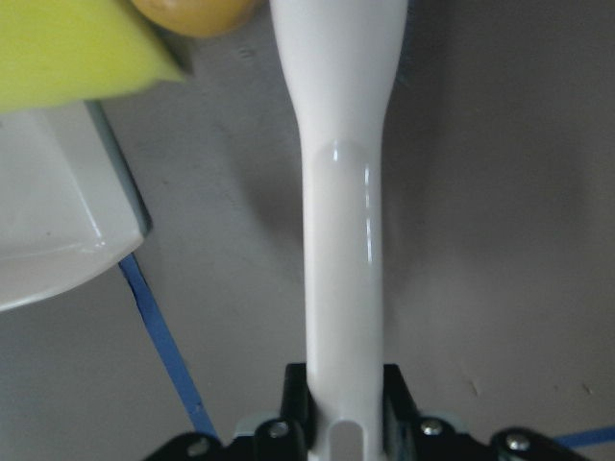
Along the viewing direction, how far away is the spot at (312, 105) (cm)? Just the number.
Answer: 12.5
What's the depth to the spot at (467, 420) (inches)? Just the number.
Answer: 8.9
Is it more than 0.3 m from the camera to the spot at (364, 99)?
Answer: no
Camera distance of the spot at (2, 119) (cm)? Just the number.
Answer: 18.3
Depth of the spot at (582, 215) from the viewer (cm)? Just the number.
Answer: 18.7
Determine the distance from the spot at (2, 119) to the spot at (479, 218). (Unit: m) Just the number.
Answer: 0.204
